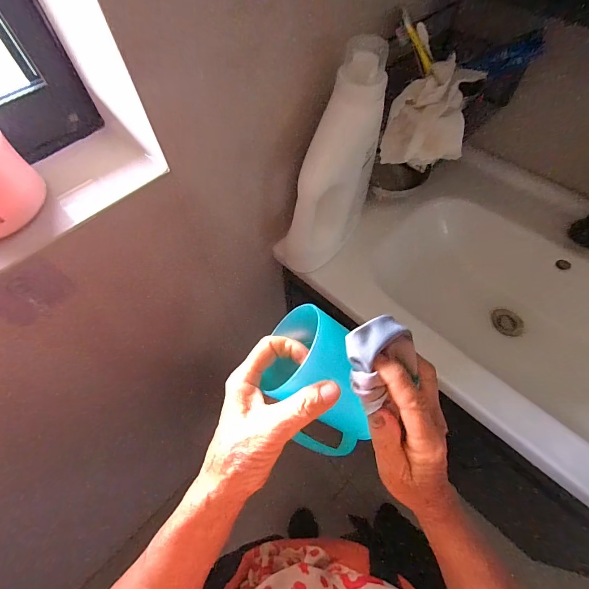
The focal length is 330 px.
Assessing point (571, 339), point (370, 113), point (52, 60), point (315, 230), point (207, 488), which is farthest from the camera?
point (571, 339)

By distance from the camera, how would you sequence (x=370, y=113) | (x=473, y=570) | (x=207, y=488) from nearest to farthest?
(x=207, y=488), (x=473, y=570), (x=370, y=113)

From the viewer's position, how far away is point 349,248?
0.59m

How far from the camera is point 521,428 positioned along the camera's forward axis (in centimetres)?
44.5

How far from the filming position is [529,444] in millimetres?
438

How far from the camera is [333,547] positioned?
38.8cm

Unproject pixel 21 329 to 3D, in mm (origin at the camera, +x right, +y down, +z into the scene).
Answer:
(-300, 38, 363)

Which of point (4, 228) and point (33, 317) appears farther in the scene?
point (33, 317)

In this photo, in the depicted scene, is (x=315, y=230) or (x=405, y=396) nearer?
(x=405, y=396)

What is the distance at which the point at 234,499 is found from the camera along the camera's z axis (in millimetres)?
231

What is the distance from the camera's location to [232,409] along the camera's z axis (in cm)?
24.3

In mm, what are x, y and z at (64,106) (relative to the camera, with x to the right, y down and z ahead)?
(-255, -208, 365)

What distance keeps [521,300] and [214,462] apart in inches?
27.04

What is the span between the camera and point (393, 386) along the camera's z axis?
23.0 centimetres

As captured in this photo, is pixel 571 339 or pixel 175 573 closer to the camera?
pixel 175 573

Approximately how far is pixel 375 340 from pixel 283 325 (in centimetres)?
9.1

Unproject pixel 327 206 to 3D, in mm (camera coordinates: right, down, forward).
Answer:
(48, -126, 474)

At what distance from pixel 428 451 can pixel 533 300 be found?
573 millimetres

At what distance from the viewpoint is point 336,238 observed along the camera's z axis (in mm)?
546

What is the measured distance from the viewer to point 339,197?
1.557 ft

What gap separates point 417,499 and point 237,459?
143mm

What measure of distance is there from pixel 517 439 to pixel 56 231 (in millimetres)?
602

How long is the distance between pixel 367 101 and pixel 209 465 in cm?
42.3
